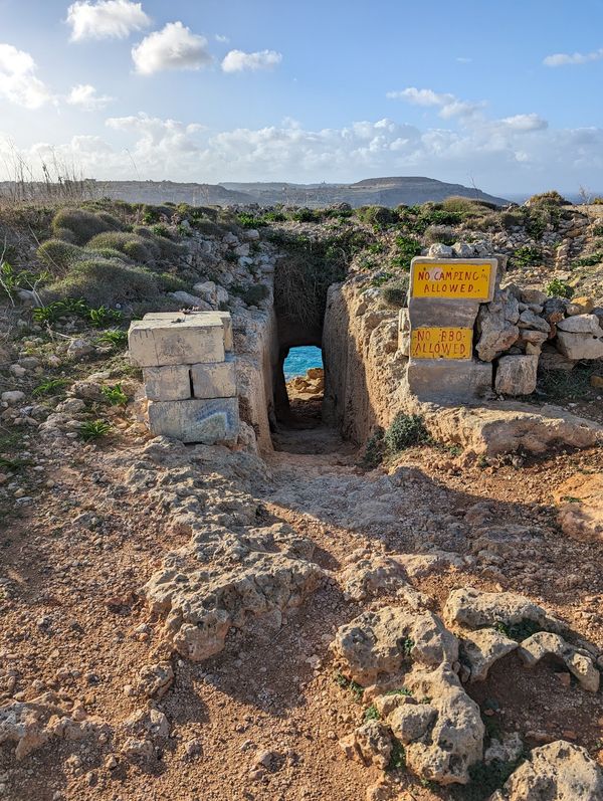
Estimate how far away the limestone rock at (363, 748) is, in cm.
303.7
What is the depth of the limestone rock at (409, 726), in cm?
302.0
